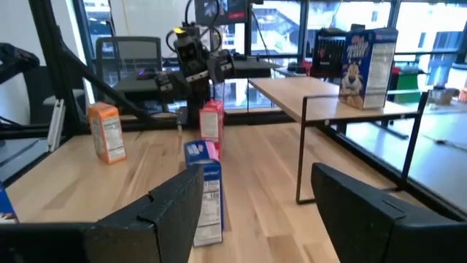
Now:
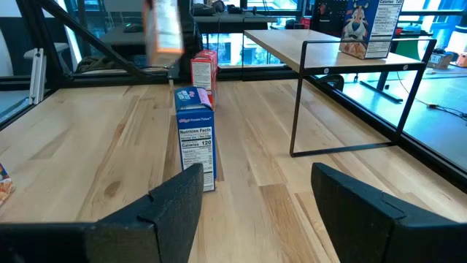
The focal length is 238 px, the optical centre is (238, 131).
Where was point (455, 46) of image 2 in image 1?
[455, 82]
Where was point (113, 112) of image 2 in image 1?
[124, 158]
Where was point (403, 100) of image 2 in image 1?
[408, 138]
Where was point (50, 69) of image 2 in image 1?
[68, 118]
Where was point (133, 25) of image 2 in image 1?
[145, 73]
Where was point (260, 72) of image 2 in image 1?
[265, 116]
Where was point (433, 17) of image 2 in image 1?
[429, 56]
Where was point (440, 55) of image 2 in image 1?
[441, 90]
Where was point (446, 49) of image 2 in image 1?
[446, 85]
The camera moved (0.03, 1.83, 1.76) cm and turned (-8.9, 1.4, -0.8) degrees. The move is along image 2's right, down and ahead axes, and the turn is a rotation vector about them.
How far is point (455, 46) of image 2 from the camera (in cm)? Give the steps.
In image 1: (455, 82)
Lens distortion: small
With the camera's turn undone = (455, 82) rotated by (8.9, -1.4, 0.8) degrees = (455, 47)
Parallax in y = 47 - 46 = 1 px, too small to triangulate
Estimated depth ~ 426.1 cm
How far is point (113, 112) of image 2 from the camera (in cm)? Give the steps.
In image 1: (124, 158)
Lens distortion: small
With the camera's turn undone = (124, 158) rotated by (8.9, -1.4, 0.8) degrees = (117, 119)
Parallax in y = 119 - 112 = 7 px, too small to triangulate
Estimated depth ~ 53.2 cm
